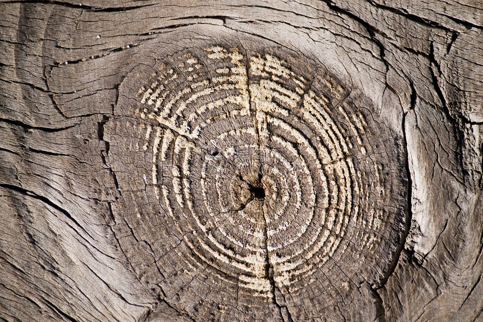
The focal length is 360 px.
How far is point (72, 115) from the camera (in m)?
0.073
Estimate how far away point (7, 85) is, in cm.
7.3
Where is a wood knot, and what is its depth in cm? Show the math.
Location: (254, 180)
Edge pixels: (117, 114), (393, 245)
Size in the image = sqrt((393 - 117)^2 + (245 - 114)^2) = 306 px
Real size: about 6.0 cm
Depth = focal length * real size / size in the image = 360 * 6.0 / 306 = 7.1 cm
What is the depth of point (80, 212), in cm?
7.5
